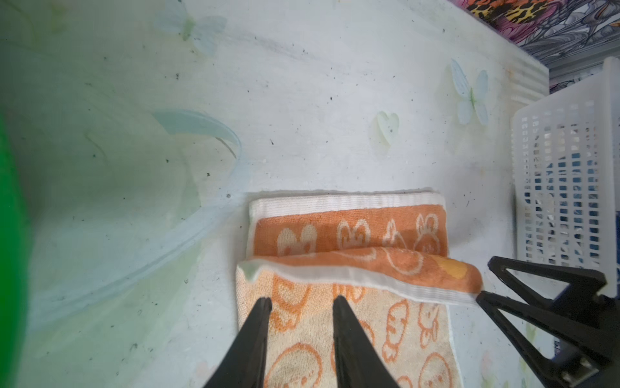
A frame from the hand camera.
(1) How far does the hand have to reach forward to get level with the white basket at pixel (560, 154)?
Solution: 0.235 m in the pointing direction.
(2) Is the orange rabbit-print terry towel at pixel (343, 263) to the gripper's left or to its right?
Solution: Right.
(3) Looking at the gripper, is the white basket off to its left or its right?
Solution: My answer: right.
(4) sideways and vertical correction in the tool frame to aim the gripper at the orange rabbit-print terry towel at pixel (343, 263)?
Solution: Go 0.034 m to the right and 0.038 m down.
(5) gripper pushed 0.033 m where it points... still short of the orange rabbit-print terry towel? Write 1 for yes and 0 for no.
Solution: 1
